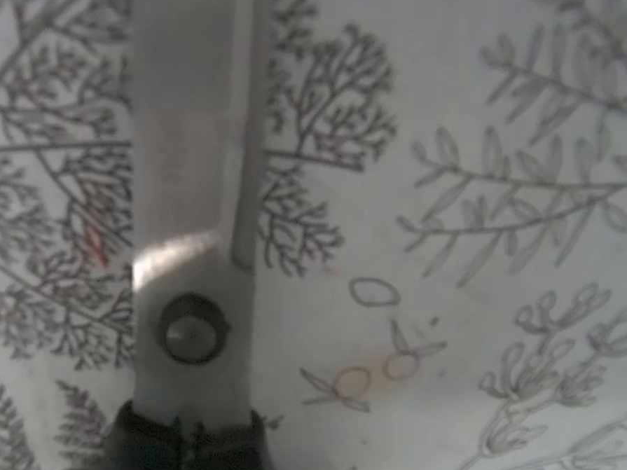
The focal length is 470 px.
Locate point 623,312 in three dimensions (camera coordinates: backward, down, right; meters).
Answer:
(-0.101, 0.014, 0.053)

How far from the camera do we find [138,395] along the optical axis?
66 mm

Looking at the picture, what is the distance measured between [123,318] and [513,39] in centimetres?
6.3

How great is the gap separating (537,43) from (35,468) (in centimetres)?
9.8

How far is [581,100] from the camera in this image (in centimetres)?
7.9

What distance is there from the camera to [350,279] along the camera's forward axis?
0.079m

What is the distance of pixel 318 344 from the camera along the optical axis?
0.268ft

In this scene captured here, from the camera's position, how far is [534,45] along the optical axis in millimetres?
74

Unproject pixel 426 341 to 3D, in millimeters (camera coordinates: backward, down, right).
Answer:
(-89, 18, 19)

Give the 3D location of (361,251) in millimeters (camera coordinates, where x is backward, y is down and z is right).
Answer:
(-77, 3, 6)

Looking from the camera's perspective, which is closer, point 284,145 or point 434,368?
point 284,145

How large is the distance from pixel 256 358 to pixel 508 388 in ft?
0.169

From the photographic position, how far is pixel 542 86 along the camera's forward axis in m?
0.076

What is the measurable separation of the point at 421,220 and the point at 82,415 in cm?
6.2

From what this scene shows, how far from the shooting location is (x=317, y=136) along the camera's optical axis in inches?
2.67

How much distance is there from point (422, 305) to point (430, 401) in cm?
2.2

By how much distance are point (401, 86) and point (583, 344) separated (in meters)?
0.062

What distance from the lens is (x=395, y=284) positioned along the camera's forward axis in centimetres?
8.2

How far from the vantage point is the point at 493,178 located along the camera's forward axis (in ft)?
0.262

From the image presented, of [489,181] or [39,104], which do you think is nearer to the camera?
[39,104]
